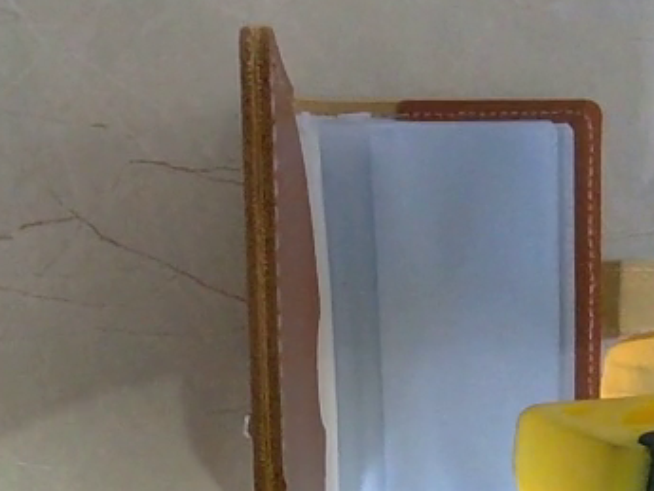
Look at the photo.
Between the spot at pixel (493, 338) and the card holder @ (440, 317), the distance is 17mm.
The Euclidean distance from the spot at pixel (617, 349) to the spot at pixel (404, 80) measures 76mm.
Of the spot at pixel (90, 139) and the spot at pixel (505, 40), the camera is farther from the spot at pixel (505, 40).
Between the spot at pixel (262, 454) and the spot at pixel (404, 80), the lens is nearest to the spot at pixel (262, 454).
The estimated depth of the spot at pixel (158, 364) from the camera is 142mm.
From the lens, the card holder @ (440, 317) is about 171mm away.
